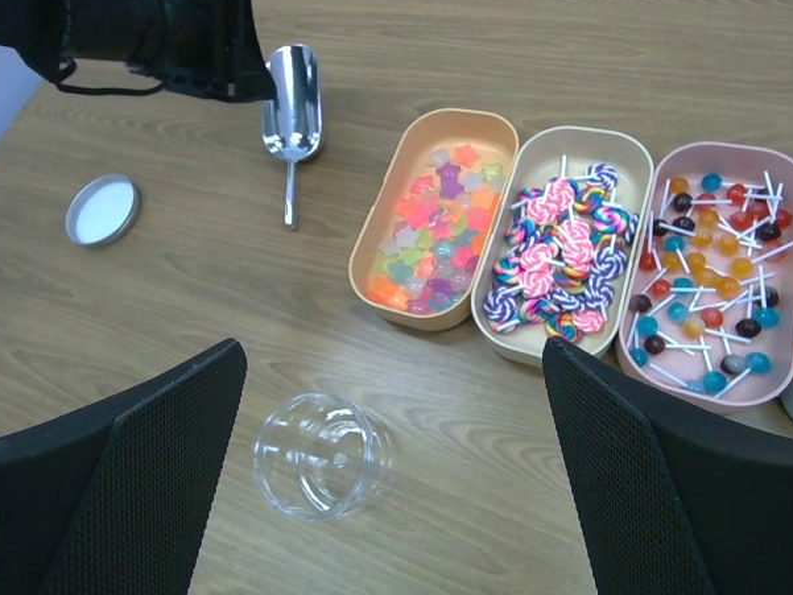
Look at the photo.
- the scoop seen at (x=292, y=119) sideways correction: left 0.10 meters
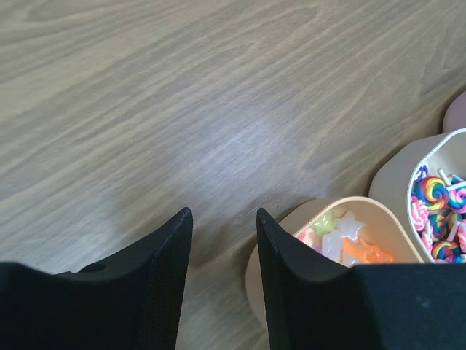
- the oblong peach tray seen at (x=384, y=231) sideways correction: right 0.11 meters
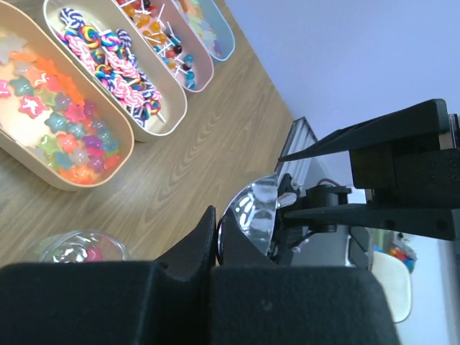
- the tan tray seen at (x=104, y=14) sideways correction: left 0.15 meters
